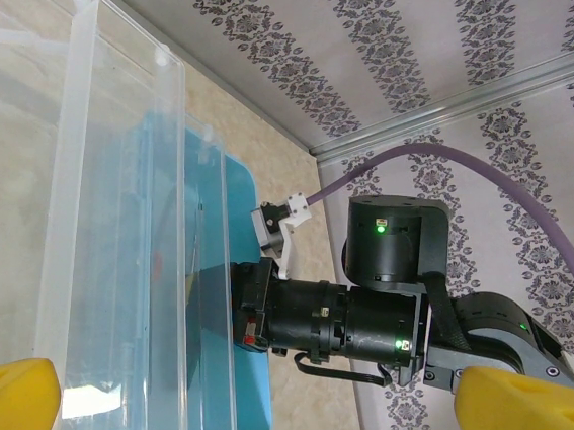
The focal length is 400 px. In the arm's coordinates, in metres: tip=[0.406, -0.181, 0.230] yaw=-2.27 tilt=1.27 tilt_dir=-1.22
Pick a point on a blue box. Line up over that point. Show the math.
Blue box: at (251, 417)
Spot straight below the gripper: left of the image
Offset right in the image: about 0.239 m
Offset up in the image: about 0.021 m
Image right, in the arm's axes = (cos(yaw), sin(yaw)) = (cos(-2.27), sin(-2.27)) = (-0.644, -0.765)
Image up, in the arm's axes = (-sin(yaw), cos(yaw)) = (0.765, -0.644)
Move = offset right * image right + offset up * image up = 0.239 * (-0.644, -0.765) + 0.021 * (0.765, -0.644) = (-0.138, -0.196) m
Goal = tip + move = (0.406, -0.181) + (-0.138, -0.196) = (0.268, -0.377) m
Distance to move = sqrt((-0.138)^2 + (-0.196)^2) = 0.240 m
Lined up to begin with (within 0.02 m)? 0.240 >= 0.02, so no
